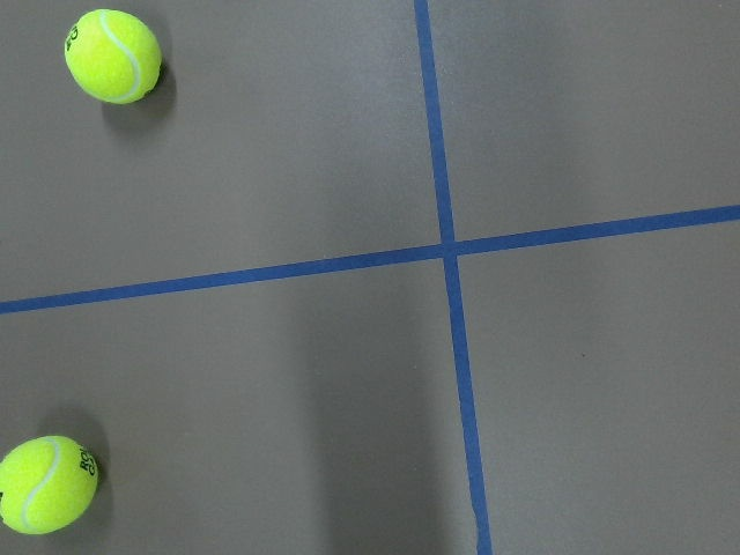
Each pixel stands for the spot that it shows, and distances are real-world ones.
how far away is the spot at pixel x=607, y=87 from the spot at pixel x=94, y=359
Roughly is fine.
44 cm
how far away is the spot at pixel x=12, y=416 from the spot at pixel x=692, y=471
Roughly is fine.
52 cm
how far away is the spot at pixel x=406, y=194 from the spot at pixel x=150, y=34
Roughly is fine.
23 cm
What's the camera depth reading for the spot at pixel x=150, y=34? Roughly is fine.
41 cm
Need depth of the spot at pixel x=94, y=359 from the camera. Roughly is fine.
43 cm
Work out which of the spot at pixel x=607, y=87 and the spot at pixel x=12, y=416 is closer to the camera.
The spot at pixel x=607, y=87
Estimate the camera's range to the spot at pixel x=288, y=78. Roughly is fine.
42 cm
